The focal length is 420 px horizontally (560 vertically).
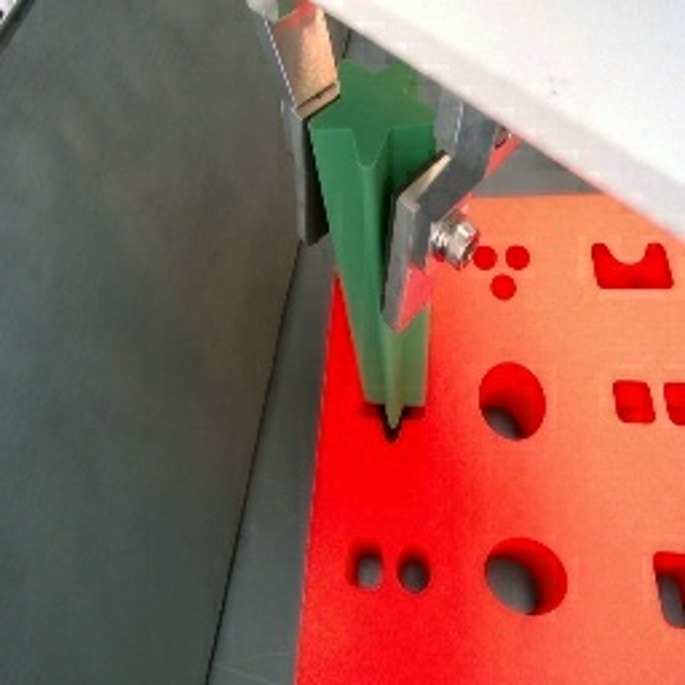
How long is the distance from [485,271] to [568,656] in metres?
0.162

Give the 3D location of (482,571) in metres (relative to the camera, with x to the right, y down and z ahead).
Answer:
(0.073, 0.084, 0.205)

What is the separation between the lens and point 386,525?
8.68 inches

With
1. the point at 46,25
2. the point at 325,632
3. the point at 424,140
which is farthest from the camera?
the point at 46,25

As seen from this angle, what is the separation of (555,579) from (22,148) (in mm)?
338

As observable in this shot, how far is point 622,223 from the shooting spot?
263 mm

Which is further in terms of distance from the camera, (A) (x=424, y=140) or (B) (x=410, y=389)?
(B) (x=410, y=389)

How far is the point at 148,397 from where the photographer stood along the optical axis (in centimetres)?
25.5

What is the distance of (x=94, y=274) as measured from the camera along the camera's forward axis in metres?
0.248

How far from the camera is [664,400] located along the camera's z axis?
0.229 m

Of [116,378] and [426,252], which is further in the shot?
[116,378]

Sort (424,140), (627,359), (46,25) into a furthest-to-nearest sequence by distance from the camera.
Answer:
(46,25)
(627,359)
(424,140)

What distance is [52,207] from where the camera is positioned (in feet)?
0.787

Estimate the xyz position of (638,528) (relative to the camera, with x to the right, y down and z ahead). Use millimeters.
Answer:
(147, 67, 201)

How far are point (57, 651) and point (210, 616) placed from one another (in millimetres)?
80

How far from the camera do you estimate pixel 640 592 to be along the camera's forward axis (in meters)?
0.192

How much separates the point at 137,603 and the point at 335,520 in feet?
0.383

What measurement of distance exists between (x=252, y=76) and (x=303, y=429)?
228mm

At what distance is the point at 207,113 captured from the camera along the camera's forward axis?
0.318m

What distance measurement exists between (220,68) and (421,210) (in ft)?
0.927

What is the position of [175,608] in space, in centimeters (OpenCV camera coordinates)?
(-9.3, 11.6, 24.4)

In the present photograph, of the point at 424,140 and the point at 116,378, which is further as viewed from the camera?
the point at 116,378

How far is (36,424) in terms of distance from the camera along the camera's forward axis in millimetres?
216
